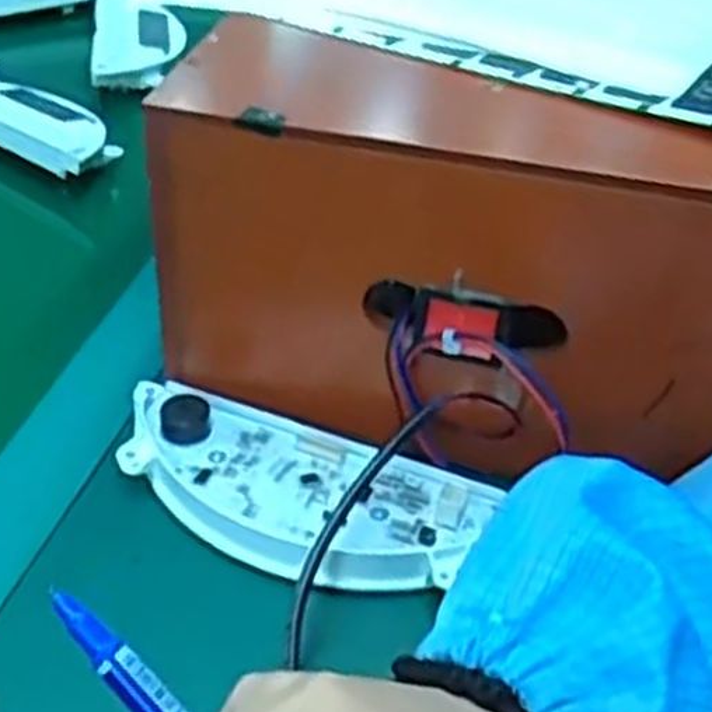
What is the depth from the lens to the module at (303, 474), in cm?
45.3
